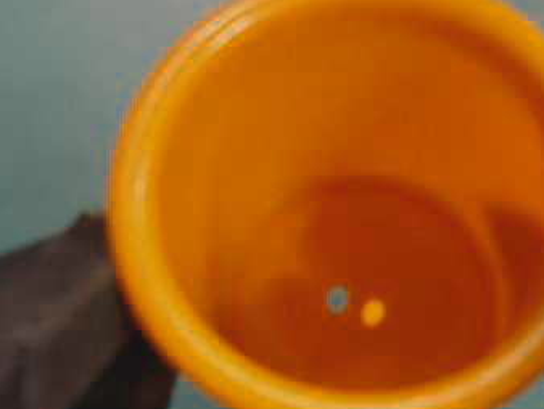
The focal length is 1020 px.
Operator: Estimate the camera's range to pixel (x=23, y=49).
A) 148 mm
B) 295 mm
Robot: B) 295 mm
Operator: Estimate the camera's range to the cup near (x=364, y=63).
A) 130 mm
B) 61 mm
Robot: A) 130 mm
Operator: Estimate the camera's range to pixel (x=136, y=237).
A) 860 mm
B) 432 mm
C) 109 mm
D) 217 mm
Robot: C) 109 mm
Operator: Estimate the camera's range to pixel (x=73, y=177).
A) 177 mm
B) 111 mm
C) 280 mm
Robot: C) 280 mm
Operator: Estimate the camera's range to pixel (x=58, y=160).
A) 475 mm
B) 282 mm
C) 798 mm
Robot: B) 282 mm
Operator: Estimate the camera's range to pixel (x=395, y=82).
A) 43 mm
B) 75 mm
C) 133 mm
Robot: C) 133 mm
